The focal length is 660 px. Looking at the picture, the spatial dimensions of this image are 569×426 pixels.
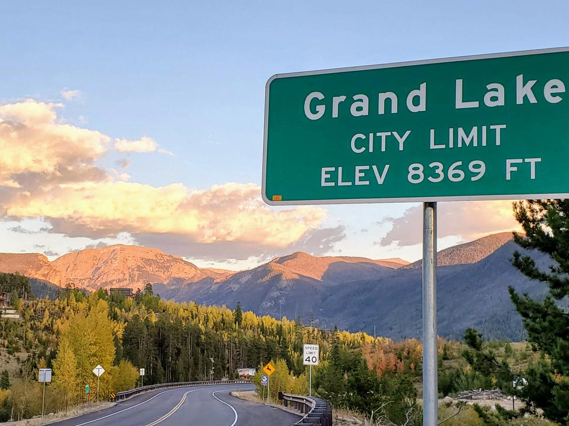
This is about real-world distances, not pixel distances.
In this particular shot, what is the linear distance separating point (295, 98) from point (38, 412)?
176 ft

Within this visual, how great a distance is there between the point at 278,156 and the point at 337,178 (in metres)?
0.35

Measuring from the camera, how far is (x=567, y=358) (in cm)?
1184

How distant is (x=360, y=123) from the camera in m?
3.27

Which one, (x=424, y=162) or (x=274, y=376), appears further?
(x=274, y=376)

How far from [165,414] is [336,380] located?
37.0 feet

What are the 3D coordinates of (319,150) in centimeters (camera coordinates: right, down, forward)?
(18, -31, 331)

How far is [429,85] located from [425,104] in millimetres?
100

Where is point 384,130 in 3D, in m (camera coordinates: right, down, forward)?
(0.49, -0.41, 3.22)

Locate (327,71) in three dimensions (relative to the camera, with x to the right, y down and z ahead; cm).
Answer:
(22, -73, 339)

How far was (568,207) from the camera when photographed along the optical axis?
47.2 ft

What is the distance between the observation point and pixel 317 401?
2383cm

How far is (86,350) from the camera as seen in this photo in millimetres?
69692

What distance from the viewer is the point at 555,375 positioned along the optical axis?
571 inches

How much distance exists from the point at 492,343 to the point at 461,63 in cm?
6785

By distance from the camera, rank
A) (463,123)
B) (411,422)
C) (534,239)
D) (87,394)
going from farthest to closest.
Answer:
1. (87,394)
2. (411,422)
3. (534,239)
4. (463,123)

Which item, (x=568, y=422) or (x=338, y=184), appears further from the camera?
(x=568, y=422)

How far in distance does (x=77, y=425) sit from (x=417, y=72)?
2986cm

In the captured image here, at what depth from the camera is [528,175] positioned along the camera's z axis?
116 inches

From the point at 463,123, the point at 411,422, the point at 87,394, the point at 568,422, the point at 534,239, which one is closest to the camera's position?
the point at 463,123

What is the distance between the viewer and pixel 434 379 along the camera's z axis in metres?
2.90

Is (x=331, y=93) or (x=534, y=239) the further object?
(x=534, y=239)

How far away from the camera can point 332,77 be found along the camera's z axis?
339 centimetres
